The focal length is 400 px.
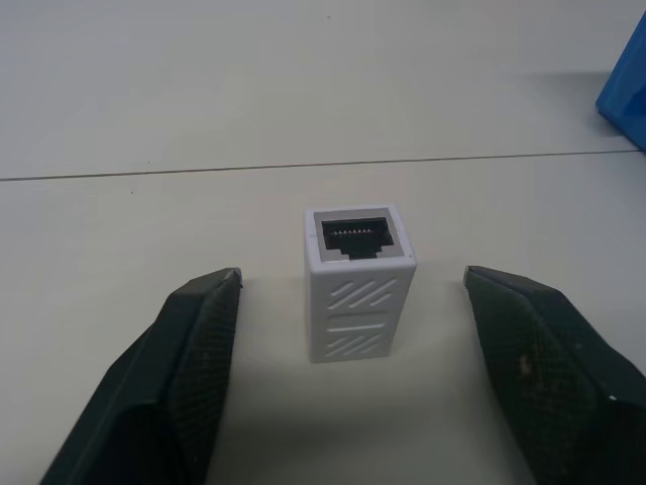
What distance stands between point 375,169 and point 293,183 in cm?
3.5

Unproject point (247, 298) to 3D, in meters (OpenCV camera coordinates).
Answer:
(-0.021, 0.015, 0.112)

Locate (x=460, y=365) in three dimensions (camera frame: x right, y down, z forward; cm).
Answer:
(3.5, 3.1, 10.2)

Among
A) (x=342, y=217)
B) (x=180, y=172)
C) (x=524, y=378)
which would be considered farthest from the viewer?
(x=180, y=172)

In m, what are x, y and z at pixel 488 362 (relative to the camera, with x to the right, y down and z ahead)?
(0.039, 0.028, 0.094)

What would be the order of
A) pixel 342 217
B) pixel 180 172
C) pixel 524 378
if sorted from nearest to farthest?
pixel 524 378 → pixel 342 217 → pixel 180 172

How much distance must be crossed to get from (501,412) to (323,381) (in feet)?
0.14

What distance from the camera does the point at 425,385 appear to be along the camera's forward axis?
0.10 metres

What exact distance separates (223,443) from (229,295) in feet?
0.11

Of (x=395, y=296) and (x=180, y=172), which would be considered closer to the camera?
(x=395, y=296)

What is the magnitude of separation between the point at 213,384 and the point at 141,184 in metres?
0.10

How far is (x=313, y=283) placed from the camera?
0.281ft

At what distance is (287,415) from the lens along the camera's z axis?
0.305 feet

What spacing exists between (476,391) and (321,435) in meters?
0.04

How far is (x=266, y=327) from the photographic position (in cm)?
10.7

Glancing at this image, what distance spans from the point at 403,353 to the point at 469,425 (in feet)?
0.07

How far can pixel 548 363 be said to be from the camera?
6.6 cm

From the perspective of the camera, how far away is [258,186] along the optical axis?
0.15 m

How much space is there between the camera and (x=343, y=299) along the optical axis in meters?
0.09

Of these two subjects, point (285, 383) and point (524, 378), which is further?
point (285, 383)

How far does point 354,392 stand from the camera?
0.321ft

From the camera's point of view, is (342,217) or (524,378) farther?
(342,217)

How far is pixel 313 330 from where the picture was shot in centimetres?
9.4
